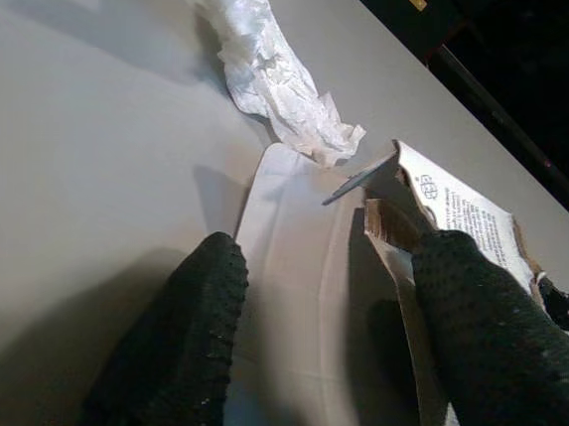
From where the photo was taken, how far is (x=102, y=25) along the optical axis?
133 mm

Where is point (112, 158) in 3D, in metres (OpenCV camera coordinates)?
(-0.044, -0.014, 0.105)

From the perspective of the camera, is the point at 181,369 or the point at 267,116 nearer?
the point at 181,369

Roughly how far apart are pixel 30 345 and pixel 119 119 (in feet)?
0.216

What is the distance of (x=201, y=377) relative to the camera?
0.207ft

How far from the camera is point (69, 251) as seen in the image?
8.4 cm

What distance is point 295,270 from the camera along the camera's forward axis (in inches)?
5.05

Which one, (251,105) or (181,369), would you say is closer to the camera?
(181,369)

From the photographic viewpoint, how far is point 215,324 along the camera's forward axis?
71mm

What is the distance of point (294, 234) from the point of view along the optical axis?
13.3cm

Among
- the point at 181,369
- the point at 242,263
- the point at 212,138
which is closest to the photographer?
the point at 181,369

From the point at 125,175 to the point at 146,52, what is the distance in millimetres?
58

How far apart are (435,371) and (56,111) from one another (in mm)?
109

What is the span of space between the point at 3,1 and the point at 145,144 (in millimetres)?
53

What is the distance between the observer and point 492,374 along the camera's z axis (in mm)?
61

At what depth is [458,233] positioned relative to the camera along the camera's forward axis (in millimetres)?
92

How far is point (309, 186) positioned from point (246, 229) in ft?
0.121

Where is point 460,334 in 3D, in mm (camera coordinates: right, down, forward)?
(31, 21, 70)

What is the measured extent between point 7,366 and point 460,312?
0.260 ft

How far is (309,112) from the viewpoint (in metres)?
0.176

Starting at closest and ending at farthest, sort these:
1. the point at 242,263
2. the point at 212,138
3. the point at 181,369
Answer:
the point at 181,369 < the point at 242,263 < the point at 212,138

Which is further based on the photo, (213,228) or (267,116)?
(267,116)

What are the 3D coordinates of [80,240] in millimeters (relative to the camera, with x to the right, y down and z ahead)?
(-44, 6, 87)
